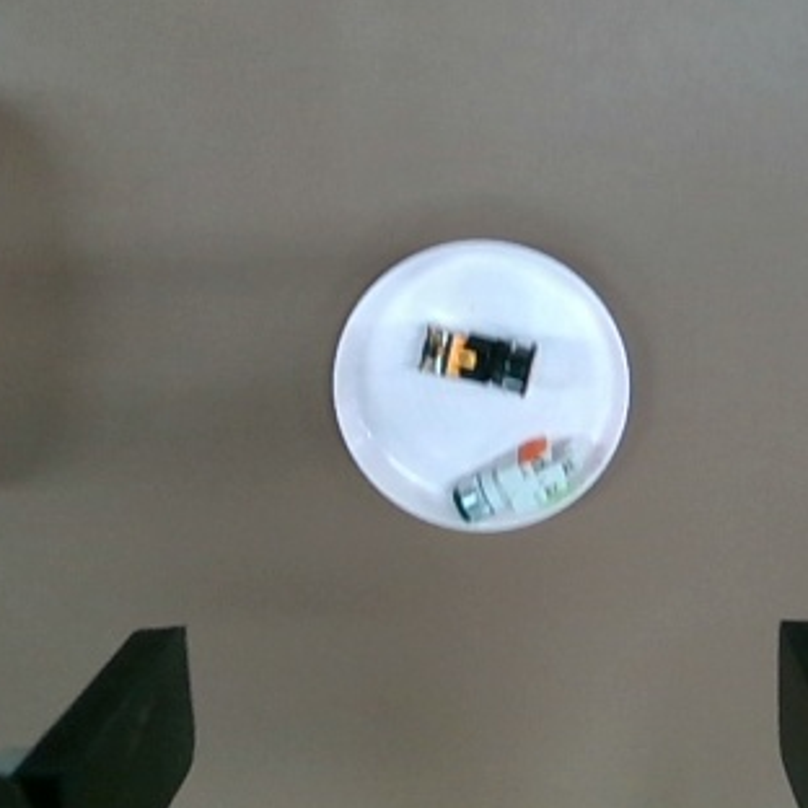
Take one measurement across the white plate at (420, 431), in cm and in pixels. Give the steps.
Real size ≈ 18.3 cm
Edges: (335, 387), (628, 387)
Apparent size = 628 − 335 = 293 px
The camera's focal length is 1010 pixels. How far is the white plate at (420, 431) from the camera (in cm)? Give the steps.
Depth = focal length × real size / apparent size = 1010 × 18.3 / 293 = 63.1 cm
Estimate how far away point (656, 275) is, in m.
0.630
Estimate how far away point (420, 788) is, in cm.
68.5
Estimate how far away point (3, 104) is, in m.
0.614
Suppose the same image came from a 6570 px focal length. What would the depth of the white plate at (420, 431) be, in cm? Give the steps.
Depth = focal length × real size / apparent size = 6570 × 18.3 / 293 = 410.3 cm
